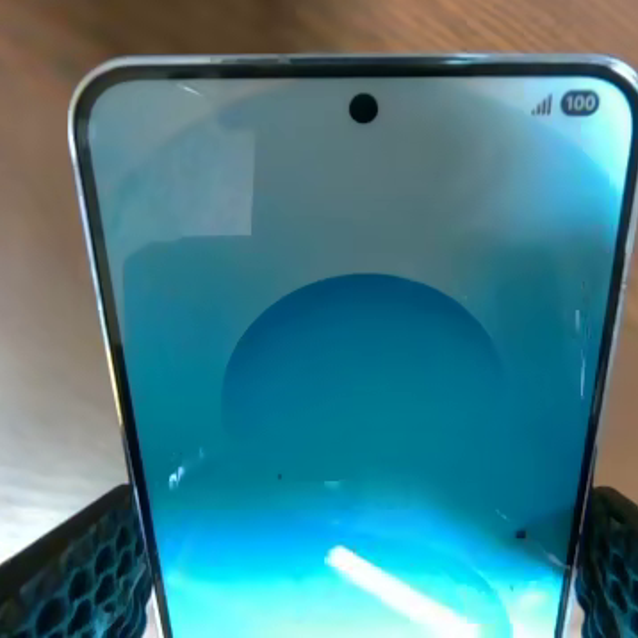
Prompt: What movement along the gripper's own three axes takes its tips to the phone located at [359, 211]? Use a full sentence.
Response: To land the fingertips on the phone located at [359, 211], translate the gripper 0.1 cm to the right, 5.2 cm up and 0.0 cm forward.

